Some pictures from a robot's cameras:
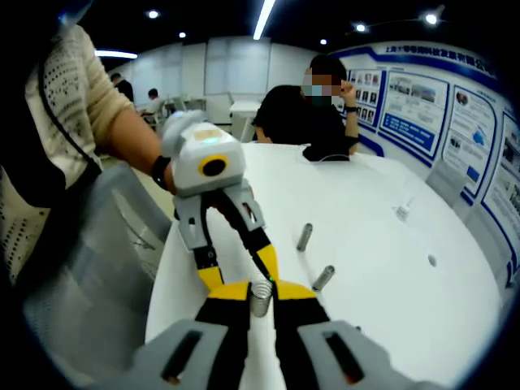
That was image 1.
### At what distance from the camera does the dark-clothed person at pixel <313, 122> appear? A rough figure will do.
About 700 mm.

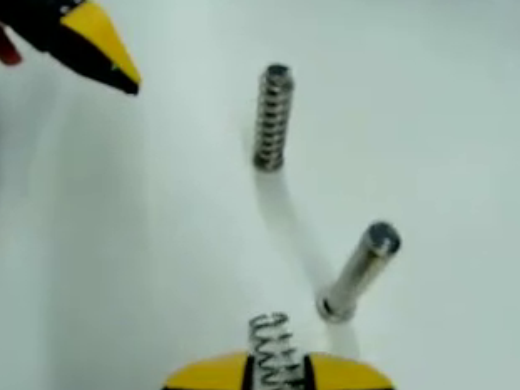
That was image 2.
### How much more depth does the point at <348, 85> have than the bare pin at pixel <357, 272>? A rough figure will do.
About 133 mm.

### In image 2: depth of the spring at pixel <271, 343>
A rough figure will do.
About 129 mm.

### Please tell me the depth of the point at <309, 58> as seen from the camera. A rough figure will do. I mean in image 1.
About 3349 mm.

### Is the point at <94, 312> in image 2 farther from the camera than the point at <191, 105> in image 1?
No.

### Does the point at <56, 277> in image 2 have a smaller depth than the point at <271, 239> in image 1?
Yes.

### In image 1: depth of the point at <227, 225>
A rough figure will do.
About 320 mm.

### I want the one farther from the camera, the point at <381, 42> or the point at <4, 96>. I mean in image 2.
The point at <381, 42>.

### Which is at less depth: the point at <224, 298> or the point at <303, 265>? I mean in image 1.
The point at <224, 298>.

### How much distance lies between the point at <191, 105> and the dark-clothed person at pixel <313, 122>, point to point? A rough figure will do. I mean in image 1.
About 4312 mm.

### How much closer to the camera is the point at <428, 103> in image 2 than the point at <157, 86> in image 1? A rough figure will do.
3041 mm.

